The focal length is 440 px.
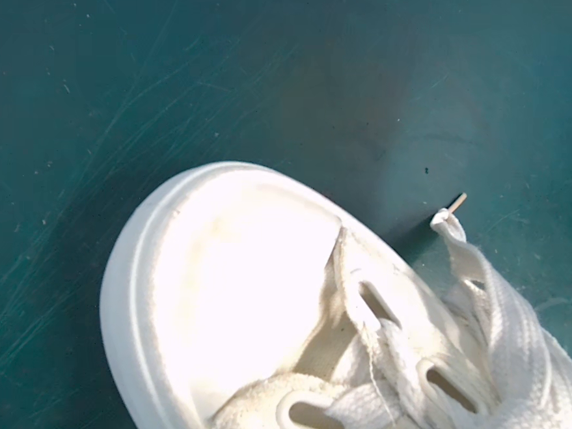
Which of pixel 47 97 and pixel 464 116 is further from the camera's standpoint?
pixel 464 116

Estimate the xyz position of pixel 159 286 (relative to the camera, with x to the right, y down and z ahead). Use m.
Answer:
(-0.033, 0.018, 0.114)

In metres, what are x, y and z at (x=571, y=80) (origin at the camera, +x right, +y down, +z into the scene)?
(0.172, -0.074, 0.271)

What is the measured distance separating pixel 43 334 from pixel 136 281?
0.050m

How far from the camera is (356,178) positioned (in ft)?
0.648

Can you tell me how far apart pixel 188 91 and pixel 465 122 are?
0.141 m

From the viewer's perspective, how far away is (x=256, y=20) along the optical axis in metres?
0.203

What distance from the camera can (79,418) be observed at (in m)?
0.136

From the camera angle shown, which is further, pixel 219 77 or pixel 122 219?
pixel 219 77

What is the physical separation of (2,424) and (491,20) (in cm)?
29.0

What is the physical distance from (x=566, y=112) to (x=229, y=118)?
204mm

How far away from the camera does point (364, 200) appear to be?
0.196m

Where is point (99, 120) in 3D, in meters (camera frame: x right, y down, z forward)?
(-0.068, -0.031, 0.167)

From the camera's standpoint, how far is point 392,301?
0.125m

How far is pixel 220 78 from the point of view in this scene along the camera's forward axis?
0.189 metres

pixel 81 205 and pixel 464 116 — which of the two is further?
pixel 464 116

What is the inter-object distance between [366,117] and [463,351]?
4.65 inches

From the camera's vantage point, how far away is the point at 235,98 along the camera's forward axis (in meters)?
0.189

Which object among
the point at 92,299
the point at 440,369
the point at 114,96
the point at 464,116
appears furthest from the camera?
the point at 464,116

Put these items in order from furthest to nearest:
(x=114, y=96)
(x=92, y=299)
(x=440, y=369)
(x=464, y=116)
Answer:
1. (x=464, y=116)
2. (x=114, y=96)
3. (x=92, y=299)
4. (x=440, y=369)

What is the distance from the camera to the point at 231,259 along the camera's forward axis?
12.3 centimetres

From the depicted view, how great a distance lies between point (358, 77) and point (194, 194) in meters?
0.122

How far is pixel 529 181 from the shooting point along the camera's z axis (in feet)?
0.771
